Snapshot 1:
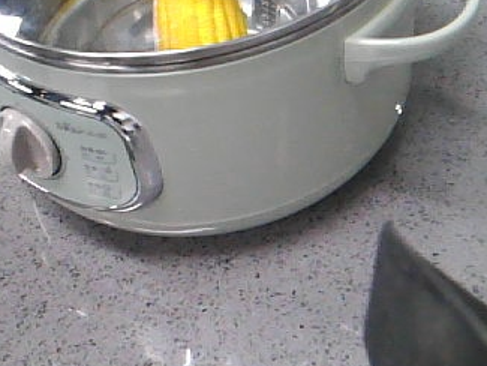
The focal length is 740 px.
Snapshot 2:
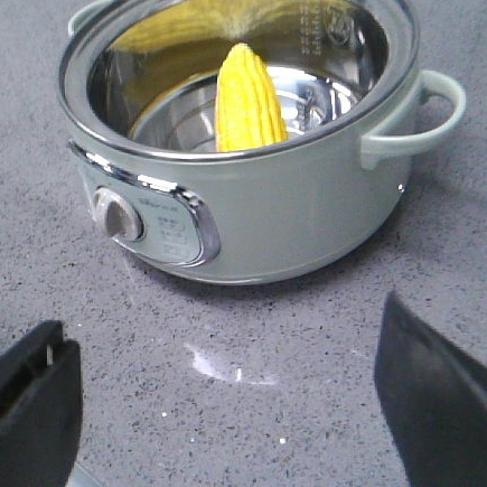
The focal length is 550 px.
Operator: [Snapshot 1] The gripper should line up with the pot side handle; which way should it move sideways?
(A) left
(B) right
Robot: (B)
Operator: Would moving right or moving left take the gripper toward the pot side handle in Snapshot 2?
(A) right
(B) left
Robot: (A)
